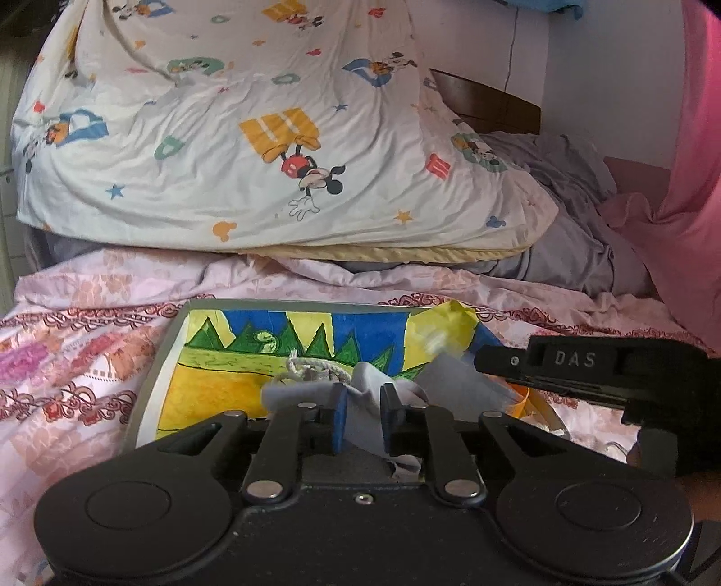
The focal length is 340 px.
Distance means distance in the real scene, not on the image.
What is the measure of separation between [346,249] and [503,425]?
42.8 cm

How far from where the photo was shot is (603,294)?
579 mm

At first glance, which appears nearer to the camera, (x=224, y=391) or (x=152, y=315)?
(x=224, y=391)

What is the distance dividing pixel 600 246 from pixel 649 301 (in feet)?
0.727

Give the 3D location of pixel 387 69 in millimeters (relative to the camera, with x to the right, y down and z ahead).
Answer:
(49, -517, 586)

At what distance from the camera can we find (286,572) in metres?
0.039

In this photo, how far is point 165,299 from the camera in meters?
0.405

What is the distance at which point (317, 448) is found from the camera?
100 millimetres

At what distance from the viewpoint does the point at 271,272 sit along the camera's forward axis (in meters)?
0.503

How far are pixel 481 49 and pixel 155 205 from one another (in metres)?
1.333

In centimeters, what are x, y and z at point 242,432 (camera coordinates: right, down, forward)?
(-3.4, 3.3, 8.5)

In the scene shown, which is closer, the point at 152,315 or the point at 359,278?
the point at 152,315

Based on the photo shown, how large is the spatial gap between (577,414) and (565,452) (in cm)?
32.4

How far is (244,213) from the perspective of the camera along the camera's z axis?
43.1 cm

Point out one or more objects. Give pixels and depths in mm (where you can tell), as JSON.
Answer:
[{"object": "white cord", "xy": [307, 368]}, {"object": "pink curtain", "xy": [690, 180]}, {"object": "grey drawstring pouch", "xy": [361, 408]}, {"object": "white cartoon-print duvet", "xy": [248, 135], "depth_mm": 435}, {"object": "open box", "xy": [149, 383], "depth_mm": 253}]

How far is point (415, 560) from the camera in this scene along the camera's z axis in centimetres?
4.2

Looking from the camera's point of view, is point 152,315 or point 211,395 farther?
point 152,315

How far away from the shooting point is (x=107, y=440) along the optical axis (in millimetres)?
204
